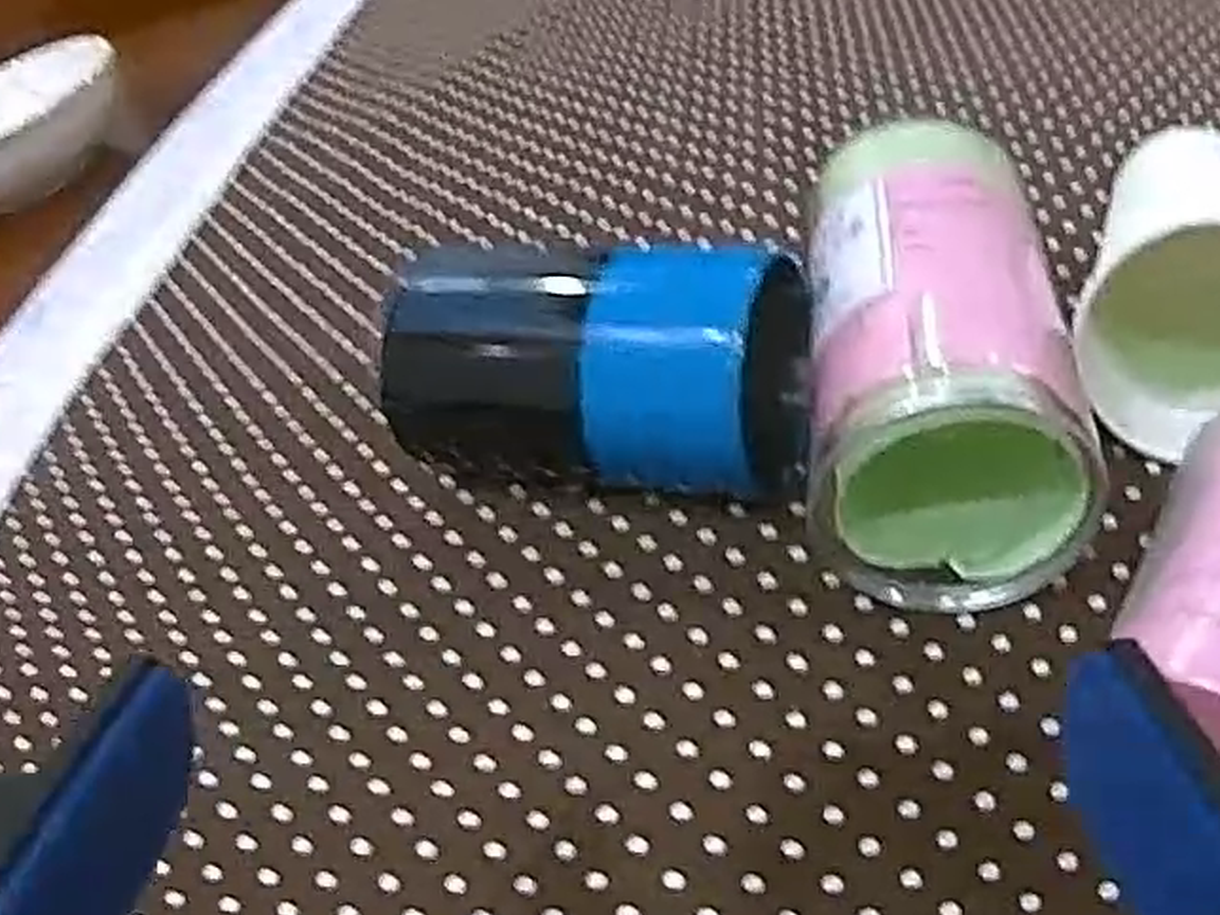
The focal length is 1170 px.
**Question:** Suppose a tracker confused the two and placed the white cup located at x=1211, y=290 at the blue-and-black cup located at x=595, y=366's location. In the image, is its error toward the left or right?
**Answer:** left

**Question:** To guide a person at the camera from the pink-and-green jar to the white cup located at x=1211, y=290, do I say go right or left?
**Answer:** right

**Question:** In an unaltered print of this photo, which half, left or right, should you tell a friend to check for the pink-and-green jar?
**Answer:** right

